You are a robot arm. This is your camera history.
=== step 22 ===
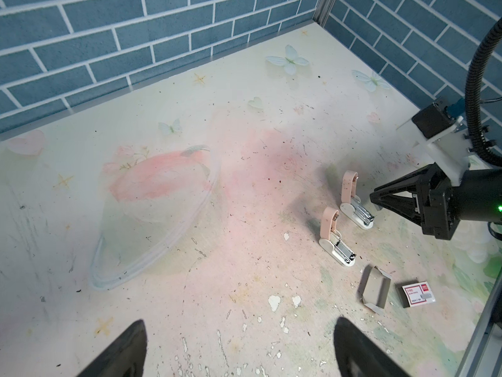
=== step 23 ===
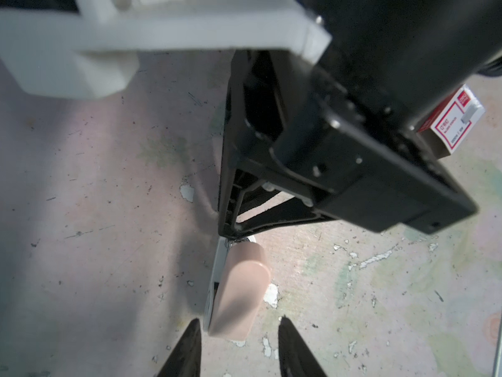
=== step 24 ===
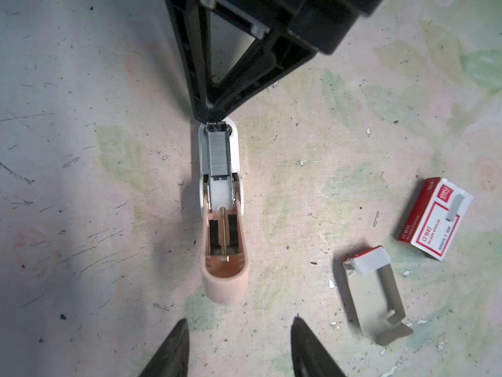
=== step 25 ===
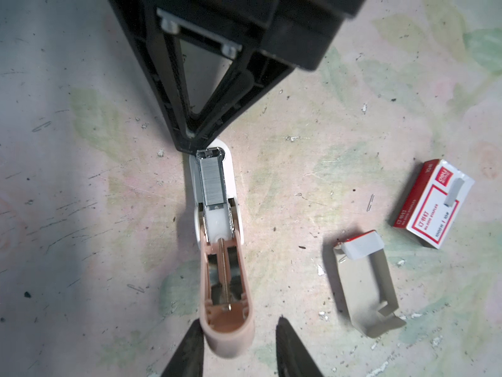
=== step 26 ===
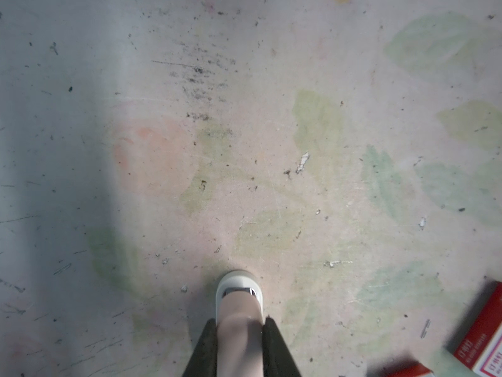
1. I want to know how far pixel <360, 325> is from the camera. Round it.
Around 13cm.
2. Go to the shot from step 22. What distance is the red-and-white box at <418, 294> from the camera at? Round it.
That's 35cm.
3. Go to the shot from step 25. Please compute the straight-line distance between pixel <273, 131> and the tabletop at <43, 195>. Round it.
approx 16cm
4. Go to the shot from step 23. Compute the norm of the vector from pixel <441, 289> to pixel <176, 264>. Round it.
Around 23cm.
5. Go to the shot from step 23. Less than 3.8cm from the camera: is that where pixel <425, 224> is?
nope
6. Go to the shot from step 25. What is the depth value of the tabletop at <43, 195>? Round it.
Close to 13cm.
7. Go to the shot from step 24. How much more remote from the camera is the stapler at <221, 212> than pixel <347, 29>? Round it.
5cm.
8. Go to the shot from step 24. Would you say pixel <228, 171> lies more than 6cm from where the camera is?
yep
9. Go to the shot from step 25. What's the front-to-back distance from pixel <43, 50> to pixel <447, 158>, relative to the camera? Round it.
Around 4cm, I think.
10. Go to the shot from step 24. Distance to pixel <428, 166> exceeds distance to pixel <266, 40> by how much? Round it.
Just about 10cm.
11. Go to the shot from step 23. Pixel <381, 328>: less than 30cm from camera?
yep
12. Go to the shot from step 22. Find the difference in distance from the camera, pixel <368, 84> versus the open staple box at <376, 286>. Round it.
The gap is 26cm.
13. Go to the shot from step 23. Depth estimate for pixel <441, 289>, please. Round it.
Roughly 19cm from the viewpoint.
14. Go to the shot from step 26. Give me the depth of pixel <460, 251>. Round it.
Roughly 13cm from the viewpoint.
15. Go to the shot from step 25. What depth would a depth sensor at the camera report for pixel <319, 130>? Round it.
16cm or so.
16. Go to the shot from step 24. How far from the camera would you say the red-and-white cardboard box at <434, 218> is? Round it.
Approximately 16cm.
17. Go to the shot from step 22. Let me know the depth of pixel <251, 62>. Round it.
It's about 55cm away.
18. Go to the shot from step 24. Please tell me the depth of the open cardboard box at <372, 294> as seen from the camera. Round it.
17cm.
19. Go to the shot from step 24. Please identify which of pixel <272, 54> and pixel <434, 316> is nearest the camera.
pixel <272, 54>
